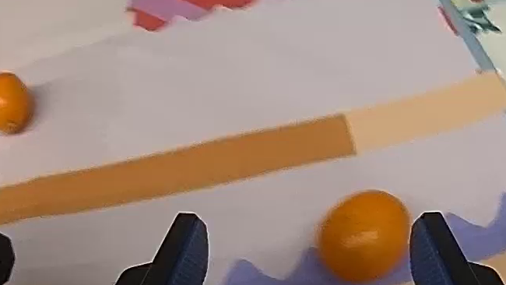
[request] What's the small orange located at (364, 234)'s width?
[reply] 0.035 m or so.
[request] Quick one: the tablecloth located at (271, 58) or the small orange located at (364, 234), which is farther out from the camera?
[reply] The tablecloth is deeper.
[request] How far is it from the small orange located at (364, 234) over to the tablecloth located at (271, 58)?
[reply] My estimate is 0.126 m.
